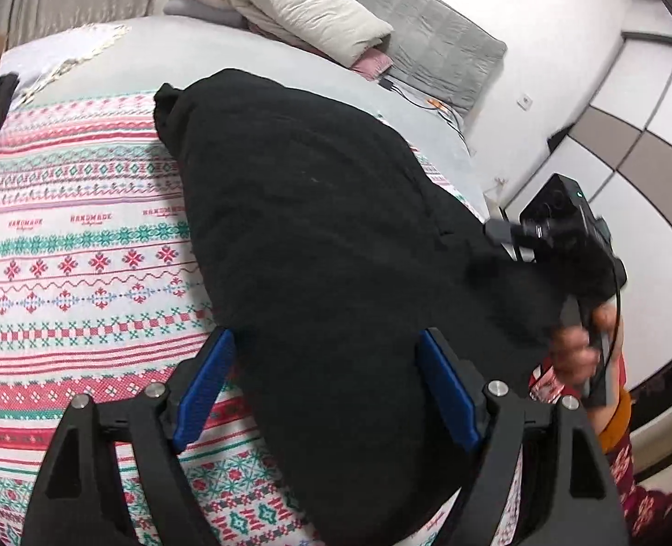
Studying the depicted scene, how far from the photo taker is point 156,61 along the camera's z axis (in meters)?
0.402

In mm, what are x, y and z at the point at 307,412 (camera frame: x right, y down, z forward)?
(-10, 53, 98)

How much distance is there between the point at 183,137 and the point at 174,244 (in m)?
0.076

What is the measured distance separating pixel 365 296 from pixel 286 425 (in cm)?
6.2

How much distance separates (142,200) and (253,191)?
0.125 m

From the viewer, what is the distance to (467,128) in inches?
59.57

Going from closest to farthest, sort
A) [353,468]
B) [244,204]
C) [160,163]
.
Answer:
1. [353,468]
2. [244,204]
3. [160,163]

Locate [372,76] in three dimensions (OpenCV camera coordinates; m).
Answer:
(0.179, -0.913, 1.088)

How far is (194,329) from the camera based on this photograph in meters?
0.149

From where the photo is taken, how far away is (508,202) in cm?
172.7

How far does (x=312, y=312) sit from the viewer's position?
0.364 ft

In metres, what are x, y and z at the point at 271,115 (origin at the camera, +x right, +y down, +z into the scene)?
(-0.038, -0.095, 0.150)

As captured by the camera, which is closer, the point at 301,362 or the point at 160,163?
the point at 301,362

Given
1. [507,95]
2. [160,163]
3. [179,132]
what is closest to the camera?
[179,132]

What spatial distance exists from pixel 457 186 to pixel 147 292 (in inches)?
25.13

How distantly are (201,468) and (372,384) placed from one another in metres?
0.095

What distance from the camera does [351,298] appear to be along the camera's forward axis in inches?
4.58

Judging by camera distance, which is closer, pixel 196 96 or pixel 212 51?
pixel 196 96

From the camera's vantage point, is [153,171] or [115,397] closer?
[115,397]

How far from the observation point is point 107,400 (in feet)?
0.323

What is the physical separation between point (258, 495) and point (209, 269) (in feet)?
0.389

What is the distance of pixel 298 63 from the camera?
77.6 cm

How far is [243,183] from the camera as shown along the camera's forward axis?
0.425ft
